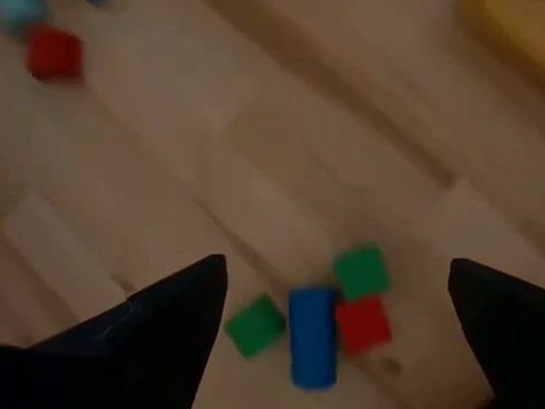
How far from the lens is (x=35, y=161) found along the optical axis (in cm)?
31.6

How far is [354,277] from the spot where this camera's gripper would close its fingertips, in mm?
129

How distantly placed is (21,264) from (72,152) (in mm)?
99

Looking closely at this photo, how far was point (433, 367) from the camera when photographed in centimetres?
24.5

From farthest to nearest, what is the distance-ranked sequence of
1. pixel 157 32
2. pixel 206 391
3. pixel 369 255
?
pixel 157 32
pixel 206 391
pixel 369 255

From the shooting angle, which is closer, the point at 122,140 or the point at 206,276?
the point at 206,276

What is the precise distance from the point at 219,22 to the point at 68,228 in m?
0.200

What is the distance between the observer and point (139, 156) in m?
0.298

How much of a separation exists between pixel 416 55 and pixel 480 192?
10.8 cm

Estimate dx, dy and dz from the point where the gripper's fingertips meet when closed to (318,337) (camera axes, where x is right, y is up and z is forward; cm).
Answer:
(0.9, -6.8, 13.2)

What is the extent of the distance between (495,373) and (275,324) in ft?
0.621

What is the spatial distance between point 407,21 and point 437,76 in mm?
47

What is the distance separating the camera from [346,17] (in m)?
0.268

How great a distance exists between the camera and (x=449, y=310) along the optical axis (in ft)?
0.802

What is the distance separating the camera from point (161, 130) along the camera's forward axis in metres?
0.295

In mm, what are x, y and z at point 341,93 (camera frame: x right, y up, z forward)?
(50, 81, 267)

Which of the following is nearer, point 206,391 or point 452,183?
point 452,183

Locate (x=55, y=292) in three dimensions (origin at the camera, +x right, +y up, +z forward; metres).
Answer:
(-0.171, -0.070, 0.307)

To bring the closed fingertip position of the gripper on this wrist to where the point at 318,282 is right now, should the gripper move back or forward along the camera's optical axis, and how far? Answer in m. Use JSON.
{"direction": "forward", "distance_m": 0.157}

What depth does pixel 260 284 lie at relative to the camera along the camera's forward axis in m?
0.273

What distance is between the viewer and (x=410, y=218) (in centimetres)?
25.3

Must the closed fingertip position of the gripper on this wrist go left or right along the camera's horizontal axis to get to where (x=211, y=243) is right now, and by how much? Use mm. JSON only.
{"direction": "left", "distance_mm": 65}

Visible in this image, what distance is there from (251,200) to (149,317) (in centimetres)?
20.9

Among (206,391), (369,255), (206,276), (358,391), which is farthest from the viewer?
(206,391)

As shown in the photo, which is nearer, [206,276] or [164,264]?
[206,276]

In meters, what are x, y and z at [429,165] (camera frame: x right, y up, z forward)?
(0.111, 0.028, 0.251)

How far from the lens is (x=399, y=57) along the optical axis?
10.19 inches
